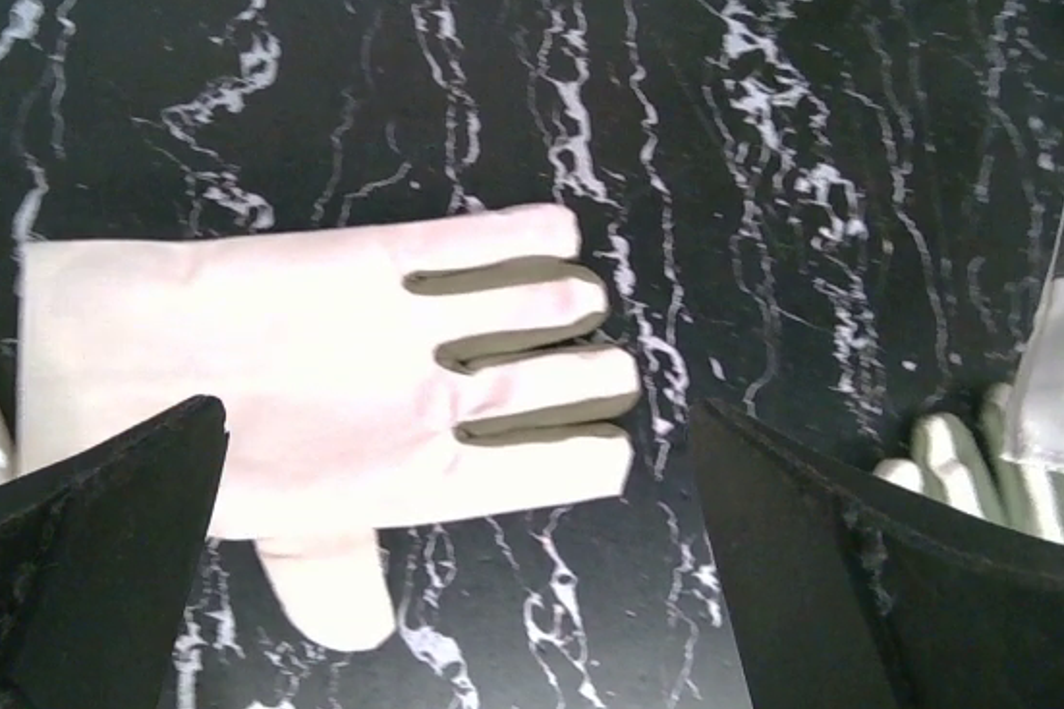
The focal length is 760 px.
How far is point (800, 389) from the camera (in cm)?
36.4
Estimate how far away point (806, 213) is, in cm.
38.0
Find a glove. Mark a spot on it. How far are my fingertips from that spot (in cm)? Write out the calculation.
Where the fingertips would meet: at (454, 414), depth ≈ 14.9 cm
Glove: at (398, 389), depth ≈ 32.5 cm
Ahead = object depth - fingertip depth = 32.5 - 14.9 = 17.6 cm
Right of the fingertips ≈ -2.5 cm
Down from the fingertips ≈ 1.1 cm
Total distance = sqrt(ahead^2 + right^2 + down^2) = sqrt(17.6^2 + (-2.5)^2 + 1.1^2) = 17.8 cm
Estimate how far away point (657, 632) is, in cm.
33.5
